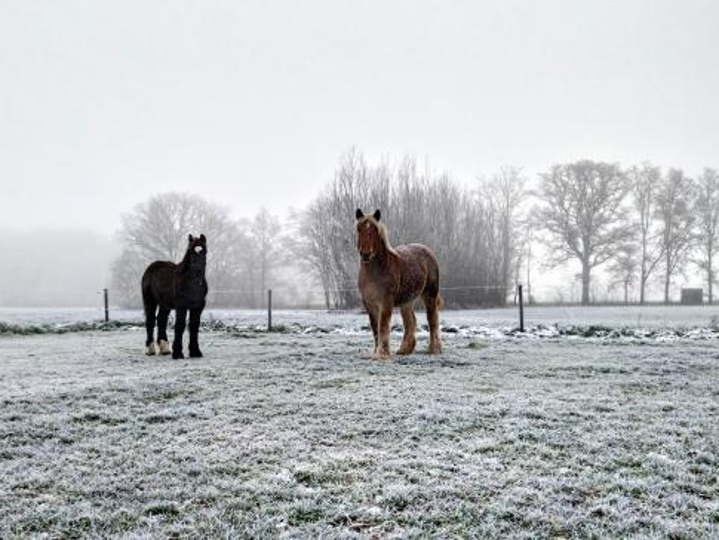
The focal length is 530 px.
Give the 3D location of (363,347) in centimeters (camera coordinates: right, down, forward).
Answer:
(6, 128, 872)

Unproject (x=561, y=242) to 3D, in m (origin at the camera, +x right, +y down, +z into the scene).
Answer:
(13.43, -1.84, 36.73)

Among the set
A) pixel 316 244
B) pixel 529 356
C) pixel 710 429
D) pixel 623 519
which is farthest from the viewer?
pixel 316 244

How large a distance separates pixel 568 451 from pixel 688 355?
5.62m

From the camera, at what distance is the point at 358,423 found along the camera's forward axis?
358cm

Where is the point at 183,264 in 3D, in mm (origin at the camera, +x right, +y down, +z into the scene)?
(-2576, -75, 7505)

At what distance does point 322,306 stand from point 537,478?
1242 inches

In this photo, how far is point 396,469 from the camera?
273cm

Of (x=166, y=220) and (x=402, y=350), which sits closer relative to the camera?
(x=402, y=350)

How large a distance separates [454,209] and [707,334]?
1922cm

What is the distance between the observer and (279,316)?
2037 cm

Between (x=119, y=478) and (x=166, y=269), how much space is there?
5.77 meters

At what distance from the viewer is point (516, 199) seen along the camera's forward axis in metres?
39.1

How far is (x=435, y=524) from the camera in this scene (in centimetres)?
218

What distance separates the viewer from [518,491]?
8.13 ft

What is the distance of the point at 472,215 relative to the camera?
31792 millimetres

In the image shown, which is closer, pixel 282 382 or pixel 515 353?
pixel 282 382

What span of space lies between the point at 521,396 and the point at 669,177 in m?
38.1

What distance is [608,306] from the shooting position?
105 ft

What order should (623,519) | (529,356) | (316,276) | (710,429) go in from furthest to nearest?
(316,276), (529,356), (710,429), (623,519)

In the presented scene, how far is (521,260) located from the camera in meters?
38.9

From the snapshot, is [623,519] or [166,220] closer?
[623,519]

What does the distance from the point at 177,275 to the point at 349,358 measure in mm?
2792
